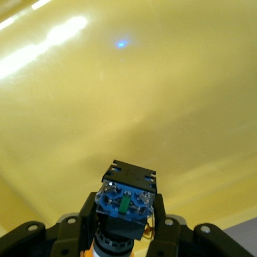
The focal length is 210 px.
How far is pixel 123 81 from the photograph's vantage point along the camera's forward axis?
0.554ft

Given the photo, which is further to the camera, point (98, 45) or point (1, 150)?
point (1, 150)

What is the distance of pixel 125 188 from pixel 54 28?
0.409 feet

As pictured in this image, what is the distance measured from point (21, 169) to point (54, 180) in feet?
0.107

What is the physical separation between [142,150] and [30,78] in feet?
0.368

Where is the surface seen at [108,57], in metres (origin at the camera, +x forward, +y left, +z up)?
(0.162, 0.016, 0.055)

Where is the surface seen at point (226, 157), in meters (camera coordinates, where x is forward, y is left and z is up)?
(0.197, -0.096, -0.028)

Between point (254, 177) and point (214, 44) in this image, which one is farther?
point (254, 177)

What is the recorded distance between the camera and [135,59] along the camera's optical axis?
0.162 meters

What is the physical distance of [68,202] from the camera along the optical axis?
0.218 m

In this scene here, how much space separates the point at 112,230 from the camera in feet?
0.412

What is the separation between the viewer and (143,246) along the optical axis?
213 millimetres

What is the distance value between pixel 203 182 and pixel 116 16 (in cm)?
17.2

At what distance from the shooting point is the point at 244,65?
0.163 meters

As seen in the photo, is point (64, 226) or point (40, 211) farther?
point (40, 211)

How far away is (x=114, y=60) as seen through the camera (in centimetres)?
16.3

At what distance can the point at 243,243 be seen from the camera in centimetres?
24.6
